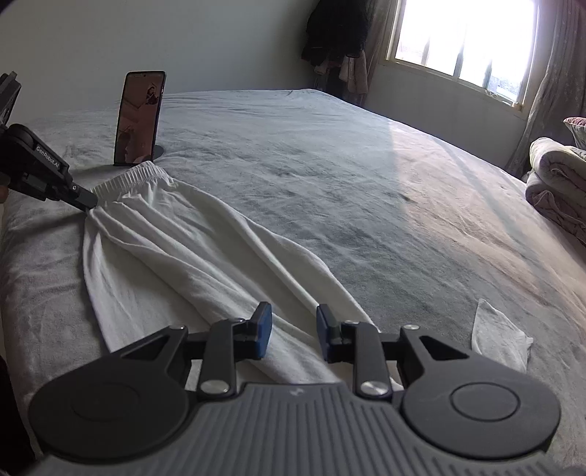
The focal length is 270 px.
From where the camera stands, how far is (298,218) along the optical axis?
0.323 meters

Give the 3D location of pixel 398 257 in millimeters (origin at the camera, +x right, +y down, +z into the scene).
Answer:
(117, 16, 294)

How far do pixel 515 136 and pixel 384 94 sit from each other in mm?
1307

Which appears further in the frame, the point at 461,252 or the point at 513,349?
the point at 461,252

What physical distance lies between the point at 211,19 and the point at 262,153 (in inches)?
67.04

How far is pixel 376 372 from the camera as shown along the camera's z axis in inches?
2.43

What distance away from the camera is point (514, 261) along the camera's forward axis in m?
0.345

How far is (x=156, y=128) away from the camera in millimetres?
372

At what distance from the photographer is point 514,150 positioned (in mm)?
1679

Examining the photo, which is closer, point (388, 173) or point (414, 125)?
point (388, 173)

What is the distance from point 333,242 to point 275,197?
0.107m

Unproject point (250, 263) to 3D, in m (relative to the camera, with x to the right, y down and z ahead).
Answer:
(-0.038, 0.018, 0.235)

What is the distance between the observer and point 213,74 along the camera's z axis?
1650 millimetres

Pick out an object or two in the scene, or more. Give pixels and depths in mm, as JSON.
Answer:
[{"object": "grey bed", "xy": [293, 154], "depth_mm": 515}]

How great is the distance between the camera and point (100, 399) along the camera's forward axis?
43mm

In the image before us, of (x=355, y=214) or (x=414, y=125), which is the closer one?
(x=355, y=214)

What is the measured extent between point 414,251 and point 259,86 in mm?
2215

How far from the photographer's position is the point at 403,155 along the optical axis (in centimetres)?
70.4
